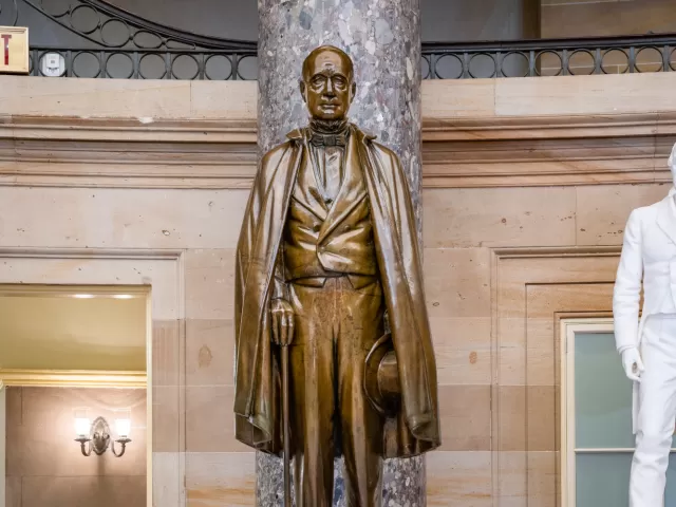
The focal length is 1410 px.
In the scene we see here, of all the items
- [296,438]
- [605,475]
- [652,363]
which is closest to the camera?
[296,438]

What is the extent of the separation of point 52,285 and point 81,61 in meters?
2.54

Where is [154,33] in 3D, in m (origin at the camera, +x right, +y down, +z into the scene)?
(-1.14, -1.37, 8.80)

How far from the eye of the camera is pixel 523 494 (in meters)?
8.45

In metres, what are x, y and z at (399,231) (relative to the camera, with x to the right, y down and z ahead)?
(0.23, -0.08, 5.21)

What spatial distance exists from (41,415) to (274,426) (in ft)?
22.5

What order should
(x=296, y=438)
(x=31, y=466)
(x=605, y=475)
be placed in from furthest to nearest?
(x=31, y=466) → (x=605, y=475) → (x=296, y=438)

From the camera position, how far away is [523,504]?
8438 millimetres

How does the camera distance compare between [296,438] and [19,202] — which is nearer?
[296,438]

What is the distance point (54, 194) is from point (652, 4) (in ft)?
16.0

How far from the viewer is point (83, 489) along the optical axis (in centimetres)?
1158

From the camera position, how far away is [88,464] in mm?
11633

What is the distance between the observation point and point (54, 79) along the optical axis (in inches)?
338

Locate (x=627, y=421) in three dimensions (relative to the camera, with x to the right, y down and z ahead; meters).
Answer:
(1.73, 1.01, 8.44)

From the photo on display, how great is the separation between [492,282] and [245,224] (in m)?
3.51

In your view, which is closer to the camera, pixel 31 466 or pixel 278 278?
pixel 278 278

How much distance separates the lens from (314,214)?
521cm

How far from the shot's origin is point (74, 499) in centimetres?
1160

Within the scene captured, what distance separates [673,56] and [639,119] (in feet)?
8.62

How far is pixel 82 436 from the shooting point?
11539 mm

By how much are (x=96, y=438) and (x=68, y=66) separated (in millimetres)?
3976

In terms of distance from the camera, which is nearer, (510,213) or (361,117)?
(361,117)

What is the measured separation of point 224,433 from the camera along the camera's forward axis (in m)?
8.45
